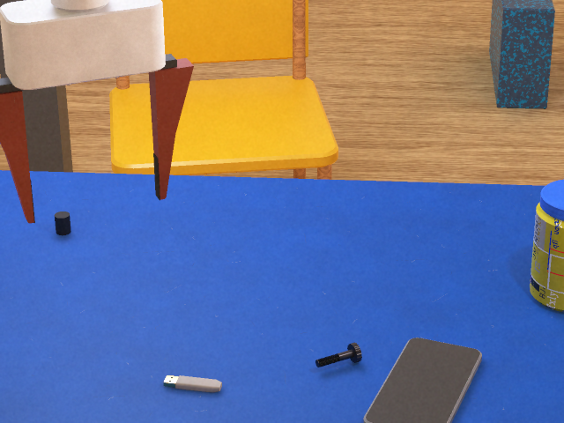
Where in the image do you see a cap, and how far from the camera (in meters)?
(63, 223), 1.573 meters

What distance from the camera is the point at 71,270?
1508 millimetres

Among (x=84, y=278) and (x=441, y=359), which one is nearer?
(x=441, y=359)

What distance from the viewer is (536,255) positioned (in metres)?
1.418

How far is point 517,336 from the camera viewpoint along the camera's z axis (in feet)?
4.538

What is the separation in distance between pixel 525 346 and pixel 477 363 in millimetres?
67

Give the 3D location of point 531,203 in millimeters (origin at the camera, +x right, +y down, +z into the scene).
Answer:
(293, -10, 1641)

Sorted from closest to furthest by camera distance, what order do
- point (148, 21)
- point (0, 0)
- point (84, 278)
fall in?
point (148, 21) → point (84, 278) → point (0, 0)

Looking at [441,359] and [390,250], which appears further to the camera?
[390,250]

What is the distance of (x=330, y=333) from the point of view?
1391 mm

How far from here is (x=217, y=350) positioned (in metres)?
1.365

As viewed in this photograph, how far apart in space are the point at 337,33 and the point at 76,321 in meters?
3.296

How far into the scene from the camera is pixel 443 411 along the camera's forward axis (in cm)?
125.8

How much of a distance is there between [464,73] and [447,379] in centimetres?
306.9

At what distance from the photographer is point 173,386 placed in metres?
1.307

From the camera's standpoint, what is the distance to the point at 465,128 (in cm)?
392.1

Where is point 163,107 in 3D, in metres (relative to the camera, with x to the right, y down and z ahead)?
(-0.086, -0.075, 1.010)

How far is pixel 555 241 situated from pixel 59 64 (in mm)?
623
